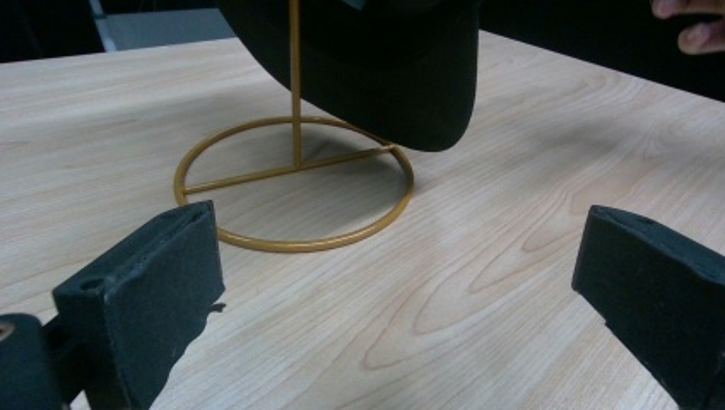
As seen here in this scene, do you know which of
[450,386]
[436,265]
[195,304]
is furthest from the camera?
[436,265]

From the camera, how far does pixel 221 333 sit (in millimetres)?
157

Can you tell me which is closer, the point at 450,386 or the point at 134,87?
the point at 450,386

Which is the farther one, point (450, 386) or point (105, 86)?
point (105, 86)

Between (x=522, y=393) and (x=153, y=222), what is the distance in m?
0.144

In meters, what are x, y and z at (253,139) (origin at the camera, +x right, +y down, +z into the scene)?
(-0.083, -0.051, 0.288)

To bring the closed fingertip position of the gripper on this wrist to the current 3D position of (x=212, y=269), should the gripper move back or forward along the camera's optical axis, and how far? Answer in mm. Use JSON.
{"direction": "back", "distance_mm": 22}

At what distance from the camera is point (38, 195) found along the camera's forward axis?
219mm

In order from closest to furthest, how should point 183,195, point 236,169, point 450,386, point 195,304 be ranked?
point 195,304 < point 450,386 < point 183,195 < point 236,169

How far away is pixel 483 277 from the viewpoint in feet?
0.625

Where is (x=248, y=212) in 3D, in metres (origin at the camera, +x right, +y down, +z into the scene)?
(-0.066, 0.005, 0.218)

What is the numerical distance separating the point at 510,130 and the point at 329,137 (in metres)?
0.162

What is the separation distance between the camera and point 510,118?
34.9 centimetres

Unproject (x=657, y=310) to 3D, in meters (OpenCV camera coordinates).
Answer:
(0.051, 0.018, 0.063)

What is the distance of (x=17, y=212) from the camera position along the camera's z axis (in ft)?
0.678

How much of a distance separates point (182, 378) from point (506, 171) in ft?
0.787

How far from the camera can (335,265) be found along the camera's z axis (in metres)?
0.191

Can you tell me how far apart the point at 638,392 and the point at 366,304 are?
116mm

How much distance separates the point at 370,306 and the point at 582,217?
156mm

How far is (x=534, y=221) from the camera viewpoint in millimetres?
230

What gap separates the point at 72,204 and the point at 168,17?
1600 millimetres

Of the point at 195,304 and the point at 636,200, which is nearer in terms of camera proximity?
the point at 195,304

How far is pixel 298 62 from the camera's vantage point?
21.0 cm

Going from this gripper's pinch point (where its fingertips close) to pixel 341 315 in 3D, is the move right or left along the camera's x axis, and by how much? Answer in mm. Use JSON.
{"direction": "left", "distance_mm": 20}

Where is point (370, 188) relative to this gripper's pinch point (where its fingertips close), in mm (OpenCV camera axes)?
(-5, -17, 133)

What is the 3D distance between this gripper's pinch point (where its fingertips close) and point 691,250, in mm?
68

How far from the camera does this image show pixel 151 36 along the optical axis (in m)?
1.488
